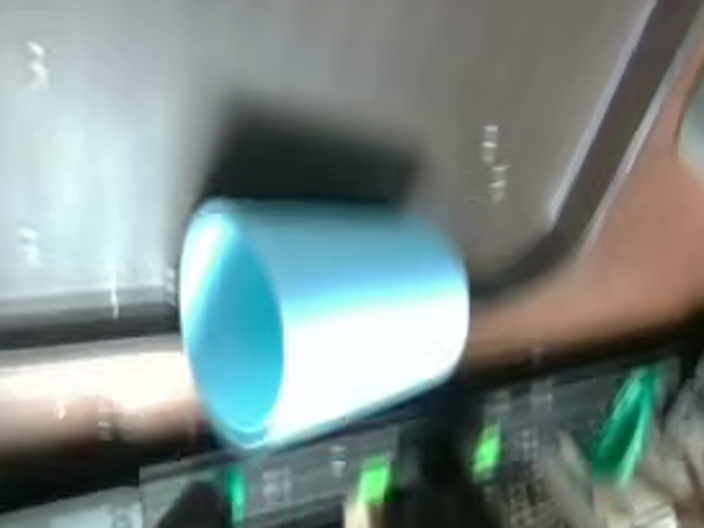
1. Tell me how far it is between the surface at x=702, y=428 and the surface at x=243, y=297.
[A] 511 mm
[B] 216 mm
[C] 140 mm
[D] 332 mm
D
2. From this vantage point, how far off is the surface at x=473, y=112?
[A] 215 mm
[B] 309 mm
[C] 445 mm
[D] 640 mm
B
3. Please give distance of the surface at x=235, y=328 from the surface at x=39, y=498.
[A] 117 mm
[B] 55 mm
A
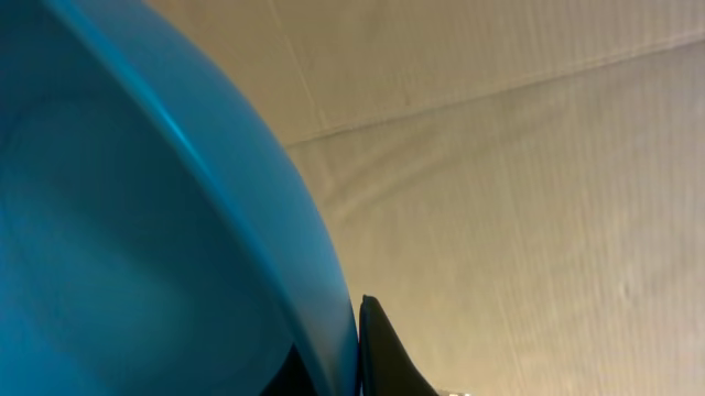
4. Tell me how far it is between the surface at x=321, y=361 and the surface at x=560, y=188.
[A] 296 mm
[B] 612 mm
A
5. From this vantage point, how far off is the surface at x=560, y=188?
[A] 457 mm
[B] 706 mm
[C] 296 mm
[D] 1091 mm
C
6. Please give distance of the surface at x=474, y=300 from the surface at x=626, y=105.
[A] 109 mm
[B] 236 mm
B
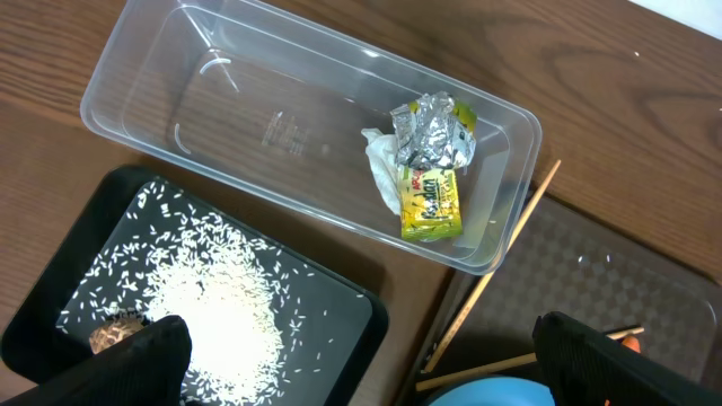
7. Tell me how far it is between the surface at x=97, y=310 and the surface at x=625, y=321.
[A] 251 mm
[B] 510 mm
B
8. From this vantage point, how far off is the surface at x=360, y=36?
[A] 236 mm
[B] 375 mm
[C] 94 mm
[D] 149 mm
B
9. Please give distance of the surface at x=416, y=387 from the surface at x=428, y=164.
[A] 214 mm
[B] 44 mm
[C] 97 mm
[D] 20 mm
A
